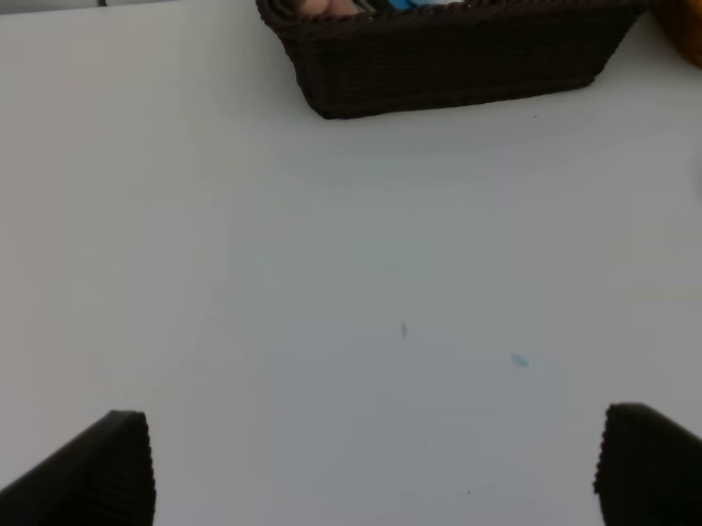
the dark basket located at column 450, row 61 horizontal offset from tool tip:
5.9 centimetres to the right
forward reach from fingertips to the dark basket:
34.7 centimetres
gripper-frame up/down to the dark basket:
2.8 centimetres up
